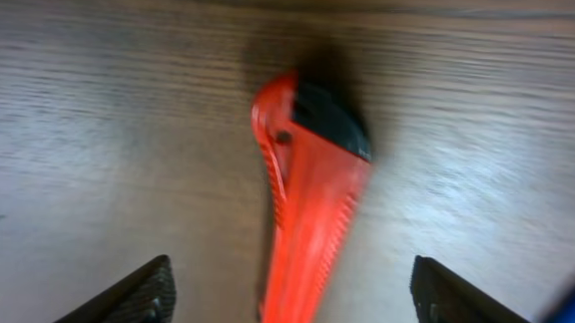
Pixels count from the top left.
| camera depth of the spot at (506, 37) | 84 millimeters. |
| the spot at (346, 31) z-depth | 89 millimeters. |
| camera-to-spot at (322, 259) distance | 123 millimeters. |
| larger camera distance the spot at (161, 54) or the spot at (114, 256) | The spot at (114, 256). |
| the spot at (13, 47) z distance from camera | 106 millimeters. |
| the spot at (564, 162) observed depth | 101 millimeters. |
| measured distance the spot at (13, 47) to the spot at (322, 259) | 128 millimeters. |
